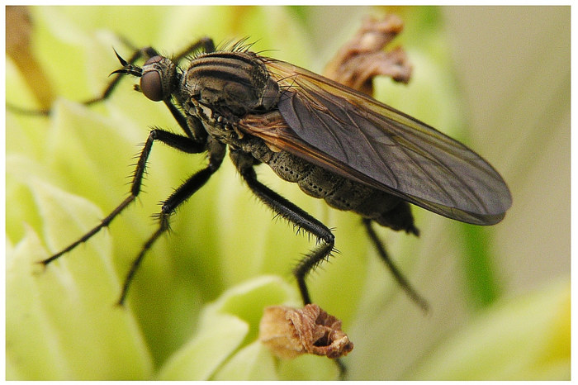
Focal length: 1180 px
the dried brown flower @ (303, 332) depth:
3.3 cm
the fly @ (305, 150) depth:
3.7 cm
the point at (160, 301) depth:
3.6 cm
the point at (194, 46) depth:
3.8 cm
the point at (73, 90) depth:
3.7 cm
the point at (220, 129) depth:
3.9 cm
